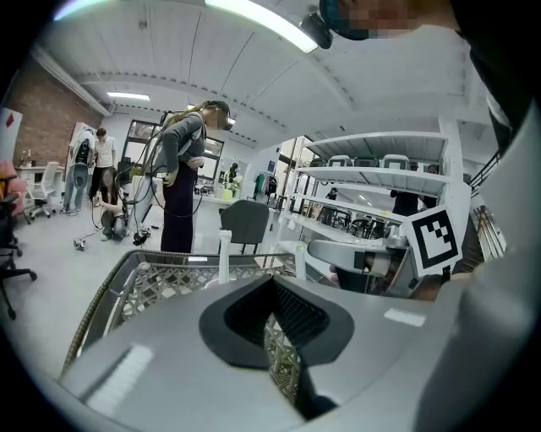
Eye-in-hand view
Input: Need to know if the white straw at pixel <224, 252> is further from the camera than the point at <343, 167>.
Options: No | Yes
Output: No
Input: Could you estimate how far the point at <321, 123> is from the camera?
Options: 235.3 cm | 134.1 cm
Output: 235.3 cm
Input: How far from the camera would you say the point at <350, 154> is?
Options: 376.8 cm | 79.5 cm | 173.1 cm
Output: 173.1 cm
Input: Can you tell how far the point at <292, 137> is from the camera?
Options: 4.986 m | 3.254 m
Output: 3.254 m
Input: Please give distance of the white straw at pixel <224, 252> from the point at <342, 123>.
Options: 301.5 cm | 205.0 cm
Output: 301.5 cm
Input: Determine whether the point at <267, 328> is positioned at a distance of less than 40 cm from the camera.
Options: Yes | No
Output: Yes
